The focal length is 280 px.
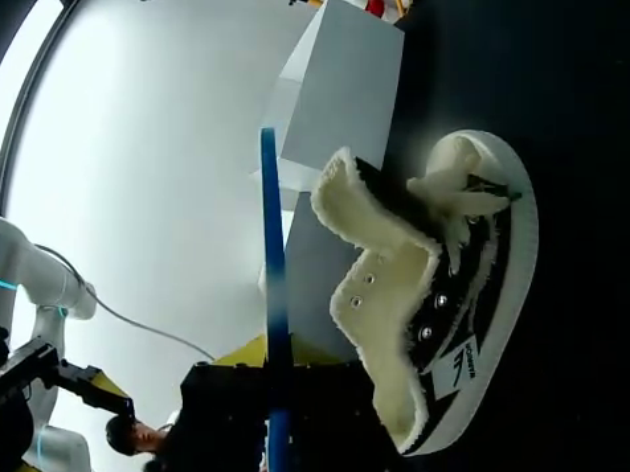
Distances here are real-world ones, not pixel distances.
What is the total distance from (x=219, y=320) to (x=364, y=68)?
4.952ft

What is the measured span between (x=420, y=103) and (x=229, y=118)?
1.359 meters

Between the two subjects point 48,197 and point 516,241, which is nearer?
point 516,241

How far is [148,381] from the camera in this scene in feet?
4.472

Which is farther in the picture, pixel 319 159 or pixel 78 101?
pixel 78 101

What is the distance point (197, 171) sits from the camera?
4.564 ft

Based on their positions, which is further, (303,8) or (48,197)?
(303,8)

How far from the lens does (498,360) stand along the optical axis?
0.145 m

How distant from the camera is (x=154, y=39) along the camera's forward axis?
118.5cm

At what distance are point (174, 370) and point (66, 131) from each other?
1639mm

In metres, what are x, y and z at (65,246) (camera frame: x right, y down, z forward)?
(-1.428, 0.059, 1.130)

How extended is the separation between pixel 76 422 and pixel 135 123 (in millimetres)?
2199

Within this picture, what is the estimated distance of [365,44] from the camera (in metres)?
0.341

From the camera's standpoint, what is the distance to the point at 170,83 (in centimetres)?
127.2

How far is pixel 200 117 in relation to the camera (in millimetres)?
1362

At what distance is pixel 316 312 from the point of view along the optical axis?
1.516ft

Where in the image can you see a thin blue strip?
[274,254]

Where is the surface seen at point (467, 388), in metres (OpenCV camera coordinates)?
(0.102, 0.096, 0.140)
